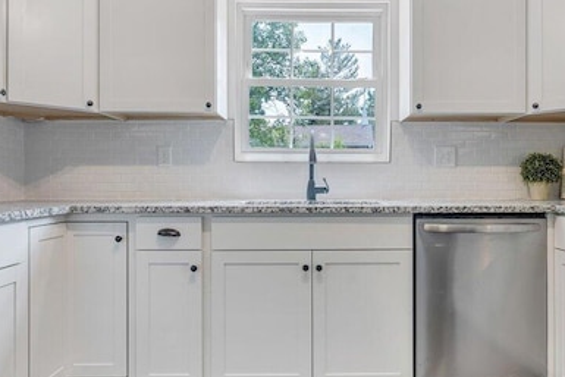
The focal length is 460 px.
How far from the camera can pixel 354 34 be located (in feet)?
9.39

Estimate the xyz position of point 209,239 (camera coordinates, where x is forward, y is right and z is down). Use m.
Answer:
(2.17, -0.33, 0.24)

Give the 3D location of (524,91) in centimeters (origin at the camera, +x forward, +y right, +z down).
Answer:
(233, 127, -51)

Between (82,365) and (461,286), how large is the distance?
1764 mm

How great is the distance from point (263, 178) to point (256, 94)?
1.76 feet

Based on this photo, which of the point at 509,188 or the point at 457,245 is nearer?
the point at 457,245

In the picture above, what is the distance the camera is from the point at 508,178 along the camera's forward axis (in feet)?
8.74

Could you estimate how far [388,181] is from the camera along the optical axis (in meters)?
2.74

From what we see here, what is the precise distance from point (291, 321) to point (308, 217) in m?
0.48

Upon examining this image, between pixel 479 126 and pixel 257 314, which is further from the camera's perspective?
pixel 479 126

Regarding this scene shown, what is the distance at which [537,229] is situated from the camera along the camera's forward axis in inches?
80.9

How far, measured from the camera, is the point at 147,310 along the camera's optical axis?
7.14 feet

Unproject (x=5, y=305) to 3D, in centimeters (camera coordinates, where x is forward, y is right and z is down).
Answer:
(180, -101, 43)

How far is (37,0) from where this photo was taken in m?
2.27

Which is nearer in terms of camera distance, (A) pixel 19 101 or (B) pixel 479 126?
(A) pixel 19 101

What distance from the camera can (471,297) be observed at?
6.76 ft

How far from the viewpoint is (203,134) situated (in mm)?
2797

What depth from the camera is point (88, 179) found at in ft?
9.28

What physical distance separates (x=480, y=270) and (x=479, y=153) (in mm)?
899

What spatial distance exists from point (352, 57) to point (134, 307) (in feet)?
6.19

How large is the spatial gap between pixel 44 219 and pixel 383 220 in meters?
1.47
